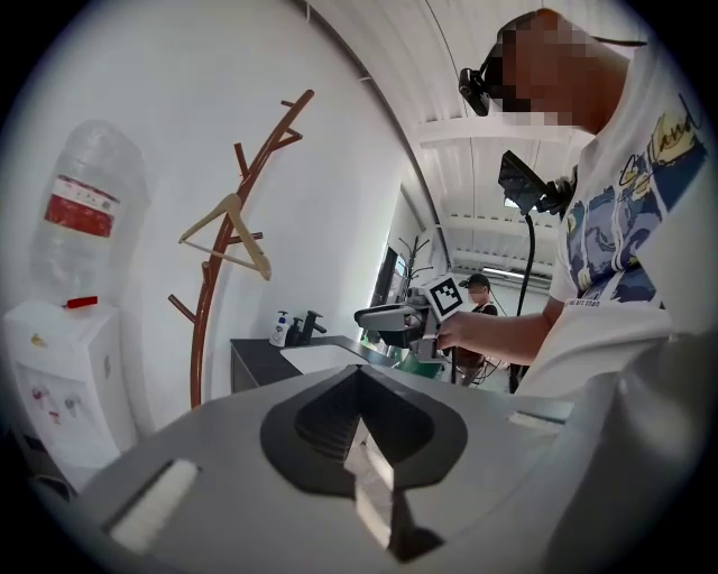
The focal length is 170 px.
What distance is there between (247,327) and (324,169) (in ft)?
3.021

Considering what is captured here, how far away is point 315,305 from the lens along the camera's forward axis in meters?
0.994

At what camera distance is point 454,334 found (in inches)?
11.05

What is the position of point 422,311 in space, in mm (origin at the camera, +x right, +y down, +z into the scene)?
(110, 47, 283)

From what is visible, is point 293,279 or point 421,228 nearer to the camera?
point 293,279

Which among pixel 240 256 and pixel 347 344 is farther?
pixel 347 344

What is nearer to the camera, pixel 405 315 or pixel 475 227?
pixel 405 315

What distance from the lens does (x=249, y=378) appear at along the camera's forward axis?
46.9 cm

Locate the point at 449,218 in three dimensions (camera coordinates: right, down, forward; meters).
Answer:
(1.595, -1.174, 2.685)

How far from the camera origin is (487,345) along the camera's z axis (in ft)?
0.852

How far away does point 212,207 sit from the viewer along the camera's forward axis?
19.04 inches

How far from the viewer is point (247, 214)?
1.963 ft

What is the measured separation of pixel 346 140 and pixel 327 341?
1.307 meters

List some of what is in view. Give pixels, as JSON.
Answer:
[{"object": "hanger", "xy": [228, 233]}, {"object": "coat rack", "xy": [199, 336]}]

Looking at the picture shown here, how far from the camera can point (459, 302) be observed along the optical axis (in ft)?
0.893

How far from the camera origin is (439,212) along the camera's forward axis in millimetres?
2454

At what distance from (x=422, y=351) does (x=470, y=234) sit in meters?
3.546

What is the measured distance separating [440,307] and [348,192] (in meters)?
1.009
